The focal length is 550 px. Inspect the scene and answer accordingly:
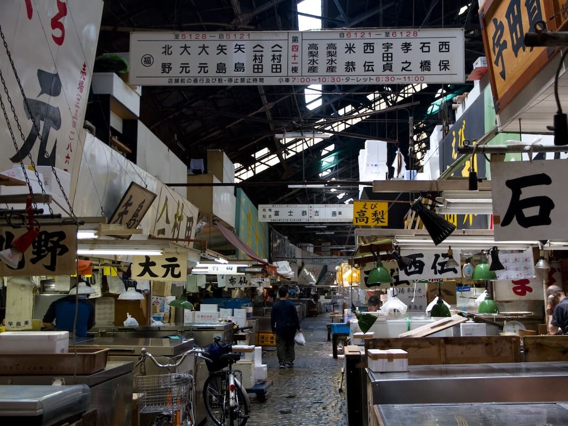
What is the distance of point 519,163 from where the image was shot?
12.4 feet

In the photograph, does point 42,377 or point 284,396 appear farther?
point 284,396

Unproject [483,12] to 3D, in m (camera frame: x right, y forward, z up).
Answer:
(1.78, 4.87, 1.79)

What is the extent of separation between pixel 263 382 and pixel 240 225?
10.8m

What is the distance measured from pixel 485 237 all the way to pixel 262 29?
7.78 meters

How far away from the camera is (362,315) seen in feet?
24.8

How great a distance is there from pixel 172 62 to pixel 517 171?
16.6 ft

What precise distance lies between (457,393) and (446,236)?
66.2 inches

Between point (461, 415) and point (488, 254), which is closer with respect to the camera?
point (461, 415)

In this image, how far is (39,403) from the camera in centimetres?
310

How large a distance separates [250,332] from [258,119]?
573 centimetres

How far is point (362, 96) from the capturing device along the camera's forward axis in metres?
19.4

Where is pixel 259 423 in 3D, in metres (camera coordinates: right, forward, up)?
(-0.37, 8.31, -3.19)

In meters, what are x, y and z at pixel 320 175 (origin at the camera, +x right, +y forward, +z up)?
(1.95, 29.02, 1.97)

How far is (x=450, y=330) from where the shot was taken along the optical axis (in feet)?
31.8

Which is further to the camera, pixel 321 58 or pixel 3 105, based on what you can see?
pixel 321 58

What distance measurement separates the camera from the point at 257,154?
22863mm

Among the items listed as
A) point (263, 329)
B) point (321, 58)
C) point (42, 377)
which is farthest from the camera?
point (263, 329)

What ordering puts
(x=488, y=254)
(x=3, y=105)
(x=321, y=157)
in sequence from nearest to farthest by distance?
(x=3, y=105) < (x=488, y=254) < (x=321, y=157)

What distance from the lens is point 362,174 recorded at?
18647 millimetres

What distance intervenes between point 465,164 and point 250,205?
14.1 metres

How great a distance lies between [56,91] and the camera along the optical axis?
6.54 meters

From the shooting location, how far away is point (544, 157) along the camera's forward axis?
6.40 metres
